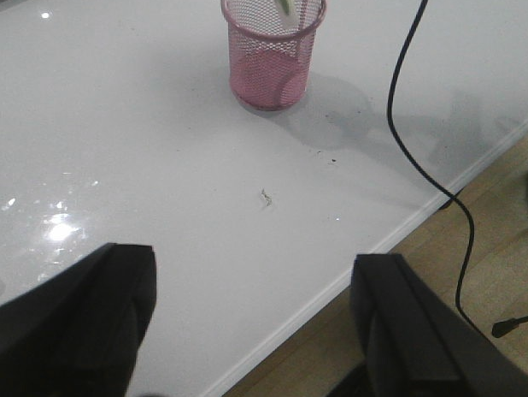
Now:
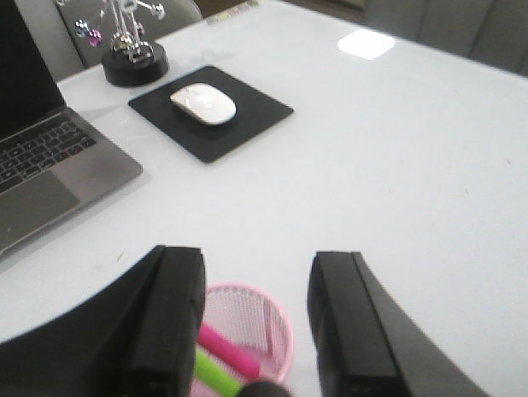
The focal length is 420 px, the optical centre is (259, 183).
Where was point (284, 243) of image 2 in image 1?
out of view
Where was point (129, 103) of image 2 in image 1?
out of view
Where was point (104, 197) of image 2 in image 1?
out of view
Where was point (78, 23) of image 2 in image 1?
out of view
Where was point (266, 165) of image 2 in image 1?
out of view
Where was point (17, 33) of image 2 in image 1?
out of view
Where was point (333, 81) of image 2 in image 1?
out of view
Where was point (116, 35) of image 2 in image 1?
out of view
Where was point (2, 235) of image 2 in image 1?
out of view
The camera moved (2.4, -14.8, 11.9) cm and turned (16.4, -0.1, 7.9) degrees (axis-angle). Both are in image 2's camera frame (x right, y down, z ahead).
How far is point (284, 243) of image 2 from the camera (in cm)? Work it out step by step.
Same point in image 1: out of view, so can't triangulate
Depth by eye ~ 43.2 cm
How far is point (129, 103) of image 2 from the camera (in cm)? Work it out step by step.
Same point in image 1: out of view, so can't triangulate
Depth by eye ~ 62.5 cm
